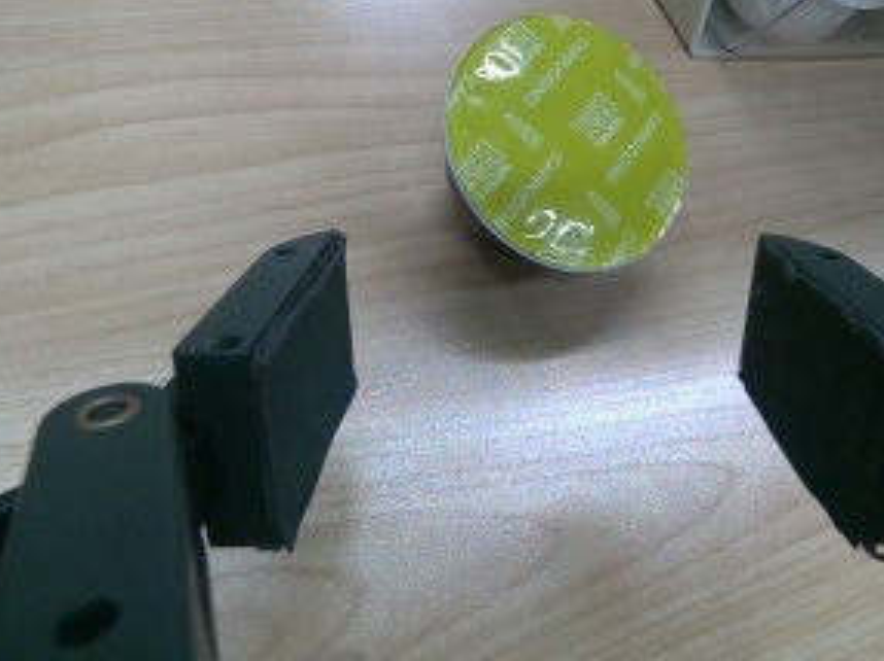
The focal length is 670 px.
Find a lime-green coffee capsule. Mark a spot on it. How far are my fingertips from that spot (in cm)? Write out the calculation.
Where the fingertips would meet: pixel (536, 261), depth ≈ 10.8 cm
Lime-green coffee capsule: pixel (564, 131), depth ≈ 13.2 cm
Ahead = object depth - fingertip depth = 13.2 - 10.8 = 2.4 cm
Right of the fingertips ≈ 0.6 cm
Down from the fingertips ≈ -2.7 cm
Total distance = sqrt(ahead^2 + right^2 + down^2) = sqrt(2.4^2 + 0.6^2 + (-2.7)^2) = 3.7 cm
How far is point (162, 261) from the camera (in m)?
0.140
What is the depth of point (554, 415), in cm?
13.7
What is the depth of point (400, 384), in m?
0.135
